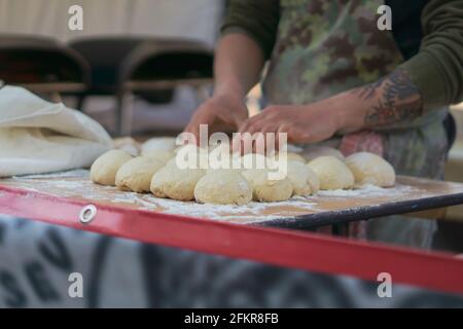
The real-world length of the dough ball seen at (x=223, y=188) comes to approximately 8 cm.
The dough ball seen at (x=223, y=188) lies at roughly 183 cm from the camera.
